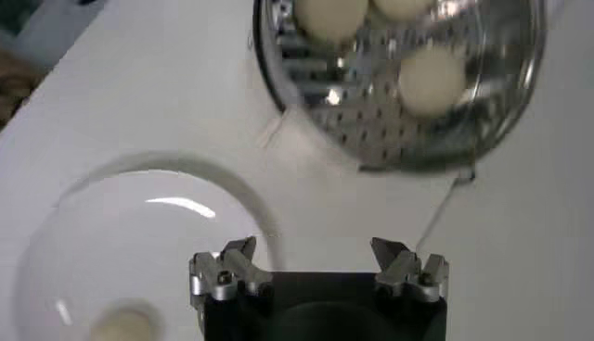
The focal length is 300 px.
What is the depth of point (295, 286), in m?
0.15
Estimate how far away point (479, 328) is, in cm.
37.0
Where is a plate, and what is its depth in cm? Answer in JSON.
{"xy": [118, 239], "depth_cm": 40.7}
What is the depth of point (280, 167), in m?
0.47
